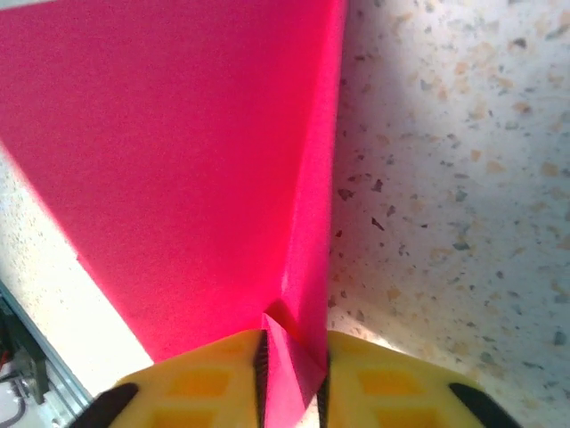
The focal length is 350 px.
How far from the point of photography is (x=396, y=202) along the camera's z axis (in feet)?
0.288

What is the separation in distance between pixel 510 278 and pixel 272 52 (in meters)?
0.075

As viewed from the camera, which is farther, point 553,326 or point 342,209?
point 342,209

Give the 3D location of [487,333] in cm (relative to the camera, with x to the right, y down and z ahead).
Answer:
(4.7, 2.7, 8.1)

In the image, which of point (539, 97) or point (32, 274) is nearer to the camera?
point (539, 97)

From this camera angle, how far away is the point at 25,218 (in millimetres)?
282

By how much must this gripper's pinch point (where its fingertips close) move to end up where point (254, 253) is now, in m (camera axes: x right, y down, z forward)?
(-0.011, -0.024, 0.014)

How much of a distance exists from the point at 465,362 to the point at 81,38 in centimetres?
11.5

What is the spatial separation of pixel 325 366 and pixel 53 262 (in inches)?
10.43

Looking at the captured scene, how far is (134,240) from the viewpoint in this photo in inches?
3.79

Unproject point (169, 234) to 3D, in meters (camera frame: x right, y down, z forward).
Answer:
(-0.033, 0.005, 0.098)

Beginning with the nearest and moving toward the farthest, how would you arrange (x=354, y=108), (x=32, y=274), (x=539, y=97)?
(x=539, y=97)
(x=354, y=108)
(x=32, y=274)

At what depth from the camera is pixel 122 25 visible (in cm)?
7.4

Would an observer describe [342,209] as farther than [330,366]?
Yes

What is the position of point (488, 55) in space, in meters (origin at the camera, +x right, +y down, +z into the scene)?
(0.041, -0.033, 0.069)

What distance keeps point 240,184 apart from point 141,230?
0.098 ft

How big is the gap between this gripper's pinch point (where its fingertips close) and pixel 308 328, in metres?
0.007

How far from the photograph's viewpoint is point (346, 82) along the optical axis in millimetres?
89

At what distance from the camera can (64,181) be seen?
85 millimetres

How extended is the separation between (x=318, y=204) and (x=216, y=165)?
0.029 metres

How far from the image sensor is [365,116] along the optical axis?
0.288ft

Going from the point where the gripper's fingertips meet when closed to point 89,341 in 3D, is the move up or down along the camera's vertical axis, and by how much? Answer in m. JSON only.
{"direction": "down", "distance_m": 0.056}

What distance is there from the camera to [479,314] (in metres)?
0.081

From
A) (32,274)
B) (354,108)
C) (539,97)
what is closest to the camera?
(539,97)

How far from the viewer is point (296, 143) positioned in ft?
0.309

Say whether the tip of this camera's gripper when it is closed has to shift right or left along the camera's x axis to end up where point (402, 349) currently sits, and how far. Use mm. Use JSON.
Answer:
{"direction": "right", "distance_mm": 31}

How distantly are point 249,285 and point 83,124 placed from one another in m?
0.064
